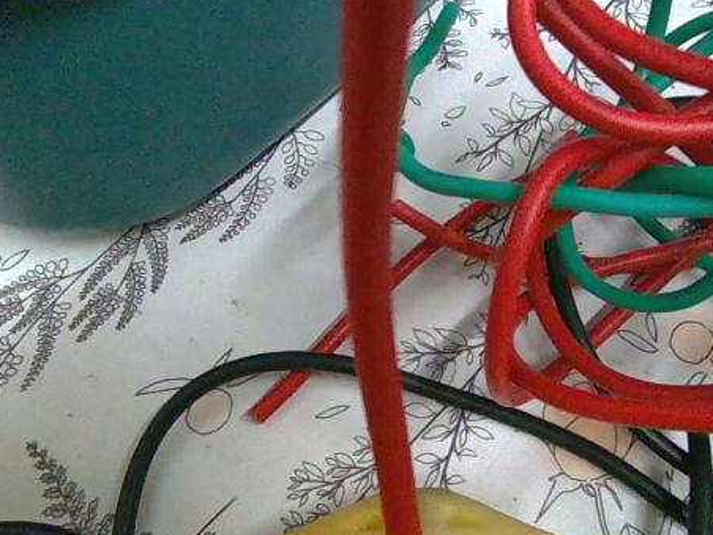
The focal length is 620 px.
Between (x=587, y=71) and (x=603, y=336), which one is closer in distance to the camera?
(x=603, y=336)

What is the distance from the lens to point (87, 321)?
119 millimetres

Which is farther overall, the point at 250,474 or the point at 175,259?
the point at 175,259

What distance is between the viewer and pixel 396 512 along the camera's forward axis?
0.051 m

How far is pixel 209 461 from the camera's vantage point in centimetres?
10.3

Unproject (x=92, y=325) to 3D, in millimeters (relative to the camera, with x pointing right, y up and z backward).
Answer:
(-49, -11, -118)

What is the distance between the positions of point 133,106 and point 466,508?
77 mm

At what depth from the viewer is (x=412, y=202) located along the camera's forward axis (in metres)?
0.127

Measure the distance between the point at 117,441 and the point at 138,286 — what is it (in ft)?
0.100

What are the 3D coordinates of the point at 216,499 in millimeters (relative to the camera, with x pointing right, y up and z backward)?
(-23, -38, -100)

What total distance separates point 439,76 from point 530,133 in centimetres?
2.7

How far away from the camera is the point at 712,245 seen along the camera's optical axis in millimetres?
104

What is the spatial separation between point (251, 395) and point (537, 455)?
0.050 m

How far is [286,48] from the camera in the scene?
113 millimetres

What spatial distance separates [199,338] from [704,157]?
0.088 metres

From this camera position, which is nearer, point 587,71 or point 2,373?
point 2,373

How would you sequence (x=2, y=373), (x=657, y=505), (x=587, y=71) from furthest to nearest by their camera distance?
(x=587, y=71) → (x=2, y=373) → (x=657, y=505)

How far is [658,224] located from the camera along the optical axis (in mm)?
113

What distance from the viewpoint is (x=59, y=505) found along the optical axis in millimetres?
102

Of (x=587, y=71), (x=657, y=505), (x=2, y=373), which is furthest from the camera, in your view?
(x=587, y=71)

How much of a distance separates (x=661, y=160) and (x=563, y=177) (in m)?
0.014

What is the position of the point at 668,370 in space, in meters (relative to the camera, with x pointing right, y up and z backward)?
(0.055, -0.018, -0.104)

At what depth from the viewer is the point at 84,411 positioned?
11.0 cm
